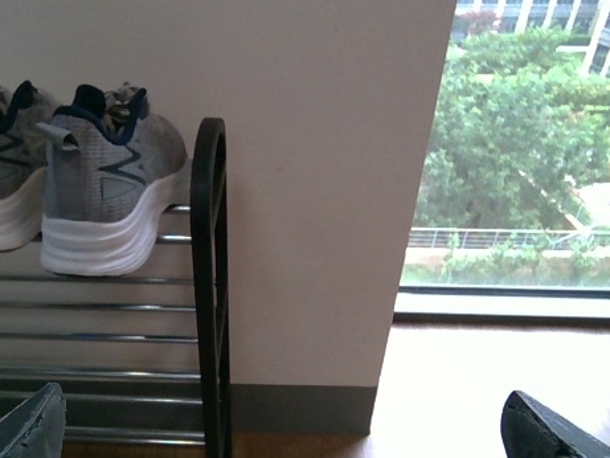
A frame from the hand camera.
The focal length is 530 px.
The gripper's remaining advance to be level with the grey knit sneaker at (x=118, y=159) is 31.5 cm.
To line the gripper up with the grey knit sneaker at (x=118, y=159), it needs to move 10.2 cm left.
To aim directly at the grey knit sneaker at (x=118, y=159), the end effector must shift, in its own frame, down.
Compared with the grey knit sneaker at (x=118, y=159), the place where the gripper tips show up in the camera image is lower.
